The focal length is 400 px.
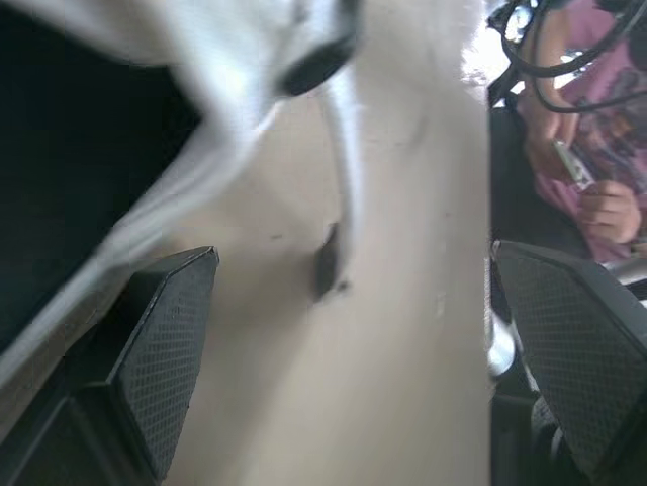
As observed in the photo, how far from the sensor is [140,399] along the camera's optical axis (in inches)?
2.41

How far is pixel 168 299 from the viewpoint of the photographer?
72mm

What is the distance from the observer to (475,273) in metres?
0.214

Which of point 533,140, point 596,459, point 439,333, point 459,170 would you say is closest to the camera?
point 596,459

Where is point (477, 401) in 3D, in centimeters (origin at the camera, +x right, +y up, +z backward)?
(6.7, -7.0, -17.3)

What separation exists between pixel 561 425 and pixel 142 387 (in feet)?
0.254

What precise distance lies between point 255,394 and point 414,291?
0.298ft

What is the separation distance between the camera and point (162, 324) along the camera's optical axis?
6.9 cm

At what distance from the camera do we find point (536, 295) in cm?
8.5

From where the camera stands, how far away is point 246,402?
0.116m

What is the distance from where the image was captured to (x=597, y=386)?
6.6cm

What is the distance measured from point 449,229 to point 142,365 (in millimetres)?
185

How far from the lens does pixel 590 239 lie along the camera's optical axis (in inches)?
31.98

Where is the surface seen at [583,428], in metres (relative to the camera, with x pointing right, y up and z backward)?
(0.045, -0.033, -0.069)

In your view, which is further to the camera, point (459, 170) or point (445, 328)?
point (459, 170)

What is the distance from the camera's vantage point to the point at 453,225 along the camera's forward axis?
22.2 centimetres

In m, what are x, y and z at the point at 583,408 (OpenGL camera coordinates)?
(0.045, -0.029, -0.069)

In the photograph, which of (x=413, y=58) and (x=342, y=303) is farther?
(x=413, y=58)

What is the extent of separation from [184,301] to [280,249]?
0.226 ft

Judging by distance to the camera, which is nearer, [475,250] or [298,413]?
[298,413]

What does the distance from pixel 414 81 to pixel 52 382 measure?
0.904ft

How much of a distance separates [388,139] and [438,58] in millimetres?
136

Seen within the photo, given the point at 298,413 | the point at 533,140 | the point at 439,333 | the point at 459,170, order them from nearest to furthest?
the point at 298,413, the point at 439,333, the point at 459,170, the point at 533,140
